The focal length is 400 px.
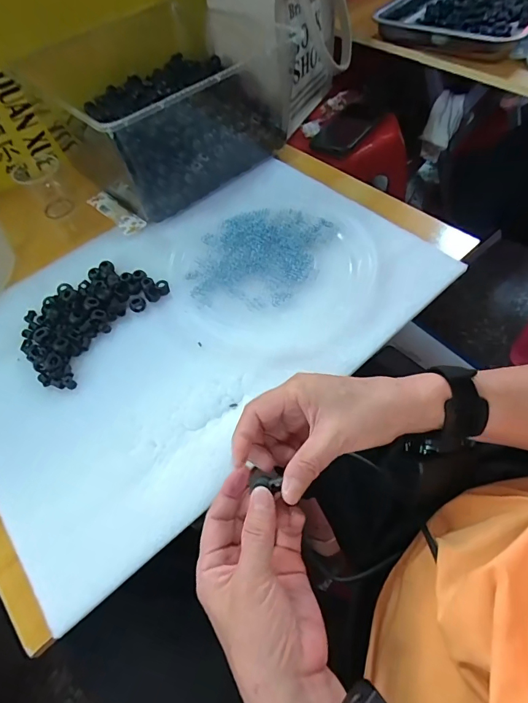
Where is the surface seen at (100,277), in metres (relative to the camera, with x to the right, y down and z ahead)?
(-0.205, -0.093, 0.497)

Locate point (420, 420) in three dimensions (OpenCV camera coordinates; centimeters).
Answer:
(12.1, 5.4, 30.7)

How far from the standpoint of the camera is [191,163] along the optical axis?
0.552 metres

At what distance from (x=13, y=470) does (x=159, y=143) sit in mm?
447

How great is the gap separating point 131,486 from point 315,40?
757mm

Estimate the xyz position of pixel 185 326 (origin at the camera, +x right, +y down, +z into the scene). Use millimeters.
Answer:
(-90, -29, 458)

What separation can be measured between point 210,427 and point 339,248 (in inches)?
10.97

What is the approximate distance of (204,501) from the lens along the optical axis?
0.352m

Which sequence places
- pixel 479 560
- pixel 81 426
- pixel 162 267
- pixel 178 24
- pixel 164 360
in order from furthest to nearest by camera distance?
pixel 178 24, pixel 162 267, pixel 164 360, pixel 81 426, pixel 479 560

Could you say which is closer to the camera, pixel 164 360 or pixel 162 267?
pixel 164 360

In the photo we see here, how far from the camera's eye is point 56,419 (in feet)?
1.310

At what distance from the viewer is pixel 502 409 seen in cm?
31.0

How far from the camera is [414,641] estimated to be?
284 mm

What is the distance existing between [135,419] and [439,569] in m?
0.295

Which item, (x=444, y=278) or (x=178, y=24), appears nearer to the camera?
(x=444, y=278)

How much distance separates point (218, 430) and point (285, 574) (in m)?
0.149

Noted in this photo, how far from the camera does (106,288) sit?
0.474m

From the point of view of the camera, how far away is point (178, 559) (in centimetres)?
36.3

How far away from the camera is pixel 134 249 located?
52.3cm

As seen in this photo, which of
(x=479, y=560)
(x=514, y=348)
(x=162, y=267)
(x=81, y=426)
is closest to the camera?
(x=479, y=560)

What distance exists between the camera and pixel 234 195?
56.7cm

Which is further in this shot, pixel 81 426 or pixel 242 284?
pixel 242 284

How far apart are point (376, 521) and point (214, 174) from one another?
489 millimetres
